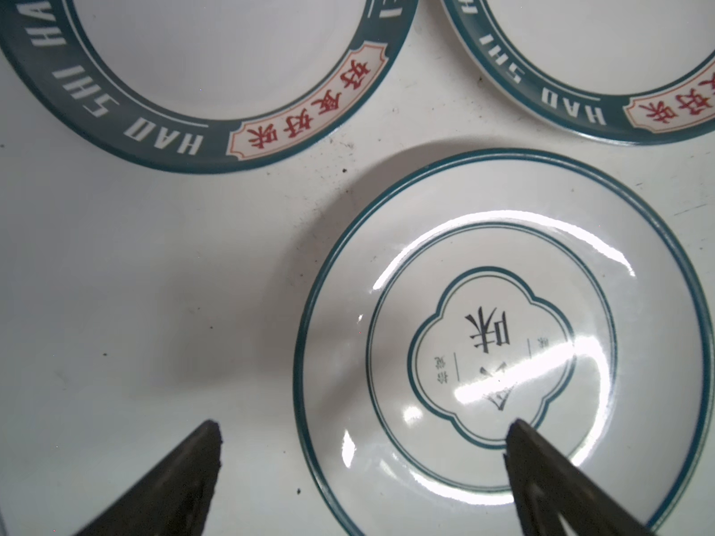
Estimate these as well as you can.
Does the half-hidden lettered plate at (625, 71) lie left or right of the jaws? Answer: right
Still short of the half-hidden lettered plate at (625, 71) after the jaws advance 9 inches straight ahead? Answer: no
